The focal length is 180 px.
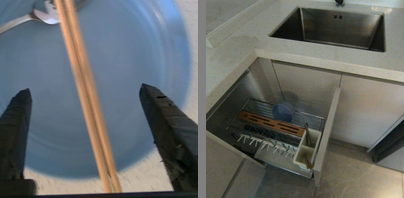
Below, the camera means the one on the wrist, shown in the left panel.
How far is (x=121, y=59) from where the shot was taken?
0.609 ft

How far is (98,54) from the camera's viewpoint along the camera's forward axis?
18.0 centimetres

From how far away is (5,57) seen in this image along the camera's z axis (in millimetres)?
153

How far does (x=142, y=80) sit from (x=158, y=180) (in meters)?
0.107

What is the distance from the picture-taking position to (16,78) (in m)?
0.155

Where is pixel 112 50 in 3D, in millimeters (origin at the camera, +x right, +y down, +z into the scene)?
(13, -48, 184)

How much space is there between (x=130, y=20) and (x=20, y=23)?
10.6cm

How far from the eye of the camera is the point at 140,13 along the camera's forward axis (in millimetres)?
179

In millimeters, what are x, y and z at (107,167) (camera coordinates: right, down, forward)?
(7, 58, 150)

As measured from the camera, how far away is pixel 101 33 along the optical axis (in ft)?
0.591

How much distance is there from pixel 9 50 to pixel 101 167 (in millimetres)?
132

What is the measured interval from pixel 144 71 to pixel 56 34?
0.092 m

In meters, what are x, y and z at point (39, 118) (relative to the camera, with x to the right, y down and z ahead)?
(-0.055, 0.018, 0.158)

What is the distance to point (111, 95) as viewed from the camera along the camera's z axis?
18.0cm

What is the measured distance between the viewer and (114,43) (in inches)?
7.25

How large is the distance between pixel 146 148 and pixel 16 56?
5.65 inches

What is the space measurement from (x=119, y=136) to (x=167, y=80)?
0.222 feet

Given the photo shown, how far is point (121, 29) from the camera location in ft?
0.605
